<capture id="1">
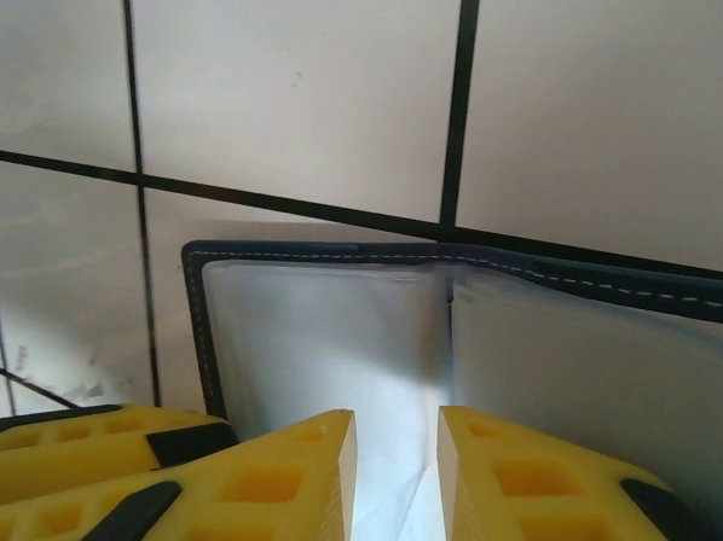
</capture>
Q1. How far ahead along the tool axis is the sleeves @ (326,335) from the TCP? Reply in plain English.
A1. The sleeves @ (326,335): 3.3 cm.

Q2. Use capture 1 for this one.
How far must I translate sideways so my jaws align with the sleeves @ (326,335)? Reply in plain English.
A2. My estimate is 1.7 cm left.

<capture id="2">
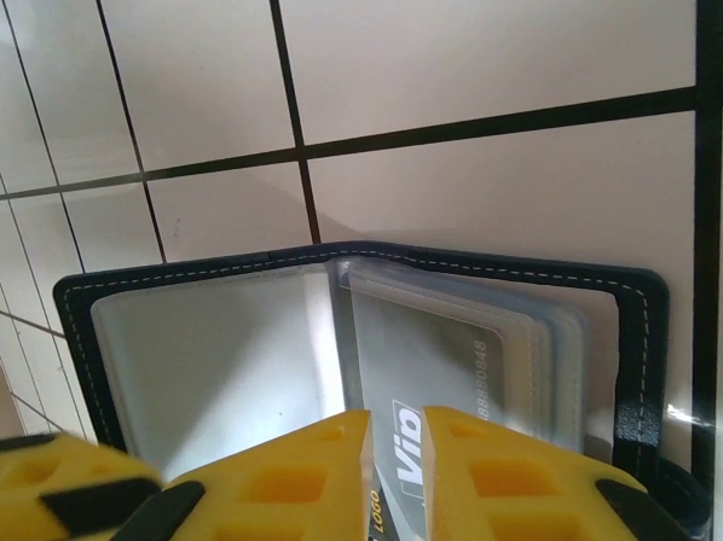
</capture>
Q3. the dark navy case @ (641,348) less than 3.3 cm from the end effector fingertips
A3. no

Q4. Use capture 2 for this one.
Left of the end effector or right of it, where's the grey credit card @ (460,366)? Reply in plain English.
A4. Right for the grey credit card @ (460,366).

